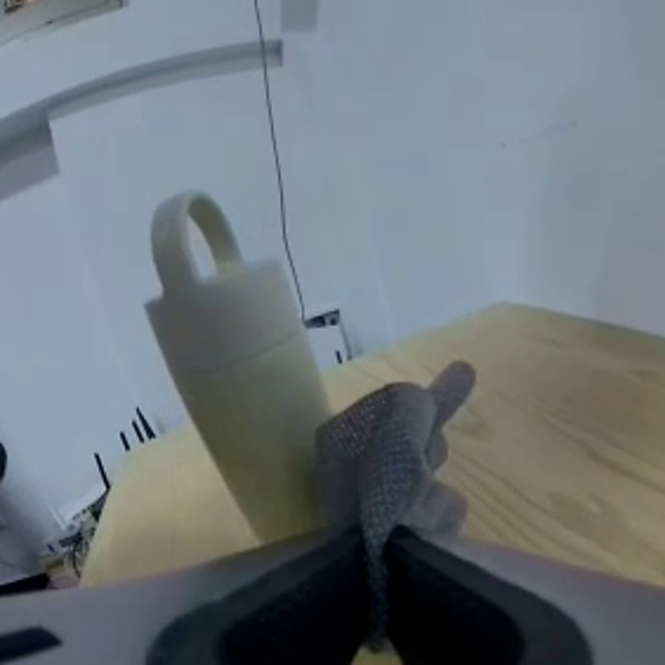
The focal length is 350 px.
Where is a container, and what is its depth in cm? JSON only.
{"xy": [234, 378], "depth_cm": 12.1}
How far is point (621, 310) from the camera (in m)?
0.379
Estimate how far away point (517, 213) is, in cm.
47.5
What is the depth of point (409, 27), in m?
0.489
